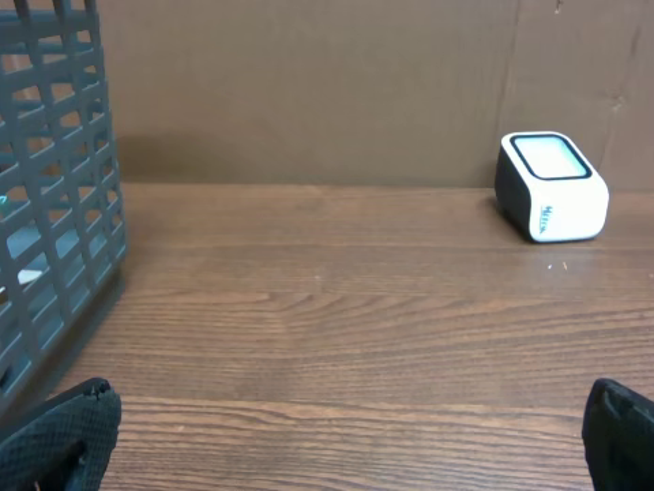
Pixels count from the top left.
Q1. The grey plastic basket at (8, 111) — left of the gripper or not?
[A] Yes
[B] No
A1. [A]

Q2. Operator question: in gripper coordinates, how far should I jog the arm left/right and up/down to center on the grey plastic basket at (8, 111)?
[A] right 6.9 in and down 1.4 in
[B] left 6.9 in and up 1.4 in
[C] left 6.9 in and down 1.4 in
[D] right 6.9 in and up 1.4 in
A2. [B]

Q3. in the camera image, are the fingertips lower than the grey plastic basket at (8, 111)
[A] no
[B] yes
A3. [B]

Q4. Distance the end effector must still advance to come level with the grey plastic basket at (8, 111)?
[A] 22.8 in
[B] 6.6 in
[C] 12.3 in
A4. [B]

